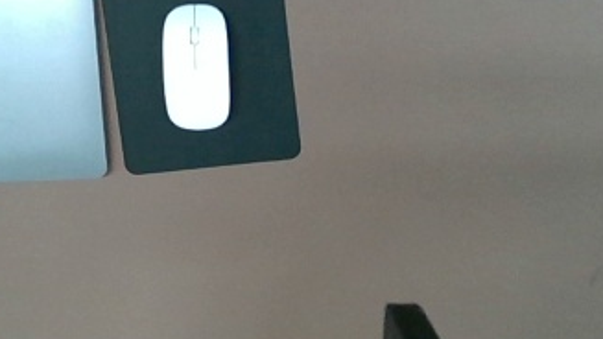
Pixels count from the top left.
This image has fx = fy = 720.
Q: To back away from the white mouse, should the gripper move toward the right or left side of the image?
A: Right.
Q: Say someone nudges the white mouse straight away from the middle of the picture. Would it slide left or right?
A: Left.
